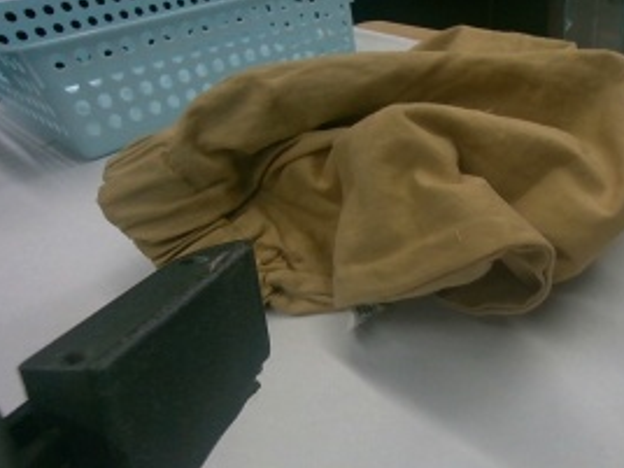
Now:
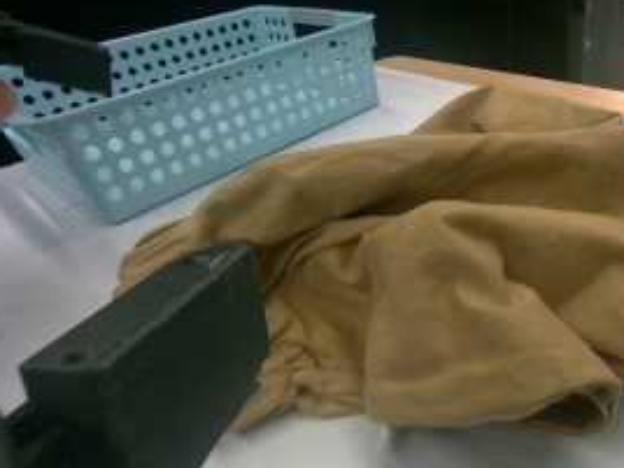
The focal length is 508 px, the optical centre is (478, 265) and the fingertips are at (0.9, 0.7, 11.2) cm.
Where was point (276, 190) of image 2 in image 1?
[254, 97]
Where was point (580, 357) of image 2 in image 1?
[519, 224]
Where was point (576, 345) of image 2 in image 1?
[516, 217]
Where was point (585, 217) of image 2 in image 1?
[533, 125]
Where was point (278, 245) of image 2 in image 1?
[255, 155]
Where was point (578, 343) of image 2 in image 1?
[519, 217]
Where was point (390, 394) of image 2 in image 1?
[355, 275]
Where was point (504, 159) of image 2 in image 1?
[464, 75]
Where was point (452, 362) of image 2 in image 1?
[410, 239]
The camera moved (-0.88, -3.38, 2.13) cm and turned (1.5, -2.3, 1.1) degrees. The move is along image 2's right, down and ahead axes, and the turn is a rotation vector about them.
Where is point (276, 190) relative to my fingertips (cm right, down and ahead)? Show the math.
In image 1: (254, 97)
Lens distortion: small
With the camera's turn undone = (254, 97) rotated by (-1.5, 2.3, -1.1) degrees = (277, 118)
Parallax in y = 118 − 190 = -72 px
Pixels from centre = 118 − 265 = -147 px
Depth = (focal length × move down − pixels from centre × move ahead) ÷ parallax = (508 × (-3.38) − (-147) × 2.13) ÷ (-72) = (-1717.04 − (-313.11)) ÷ (-72) = -1403.93 ÷ (-72) = 19.5 cm
Right of the camera = (x − centre x) × depth ÷ focal length = (276 − 478) × 19.5 ÷ 508 = -7.8 cm
Down from the camera = (y − centre y) × depth ÷ focal length = (190 − 265) × 19.5 ÷ 508 = -2.9 cm
Offset = (right, down, depth) − fingertips = (-7.8, -2.9, 19.5) − (0.9, 0.7, 11.2) = (-8.7, -3.6, 8.3) cm
Would the fingertips close on that exact spot? no
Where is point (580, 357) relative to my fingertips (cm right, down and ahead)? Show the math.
In image 1: (519, 224)
Lens distortion: small
With the camera's turn undone = (519, 224) rotated by (-1.5, 2.3, -1.1) degrees = (539, 236)
Parallax in y = 236 − 357 = -121 px
Pixels from centre = 236 − 265 = -29 px
Depth = (focal length × move down − pixels from centre × move ahead) ÷ parallax = (508 × (-3.38) − (-29) × 2.13) ÷ (-121) = (-1717.04 − (-61.77)) ÷ (-121) = -1655.27 ÷ (-121) = 13.7 cm
Right of the camera = (x − centre x) × depth ÷ focal length = (580 − 478) × 13.7 ÷ 508 = 2.8 cm
Down from the camera = (y − centre y) × depth ÷ focal length = (357 − 265) × 13.7 ÷ 508 = 2.5 cm
Offset = (right, down, depth) − fingertips = (2.8, 2.5, 13.7) − (0.9, 0.7, 11.2) = (1.9, 1.8, 2.5) cm
Would the fingertips close on that exact spot? no
